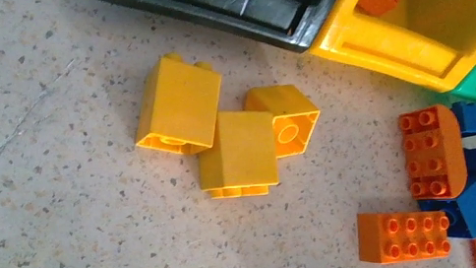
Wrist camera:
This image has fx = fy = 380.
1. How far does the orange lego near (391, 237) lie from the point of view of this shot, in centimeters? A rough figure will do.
24 centimeters
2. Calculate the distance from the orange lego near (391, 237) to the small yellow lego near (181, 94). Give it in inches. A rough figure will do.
6 inches
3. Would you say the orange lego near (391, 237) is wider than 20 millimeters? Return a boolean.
True
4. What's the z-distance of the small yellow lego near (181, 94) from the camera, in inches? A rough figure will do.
7 inches
